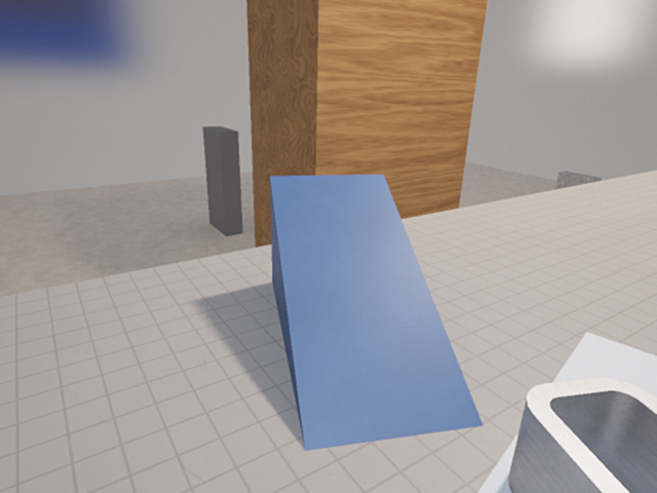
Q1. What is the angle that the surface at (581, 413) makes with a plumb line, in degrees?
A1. 0°

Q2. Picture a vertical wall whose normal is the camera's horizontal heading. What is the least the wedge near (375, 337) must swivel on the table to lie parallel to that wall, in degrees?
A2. 78°

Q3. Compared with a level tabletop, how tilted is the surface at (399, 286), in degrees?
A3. 26°

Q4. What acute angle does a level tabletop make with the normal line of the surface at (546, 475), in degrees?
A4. 0°

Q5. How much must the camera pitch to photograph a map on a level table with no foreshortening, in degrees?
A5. 69°

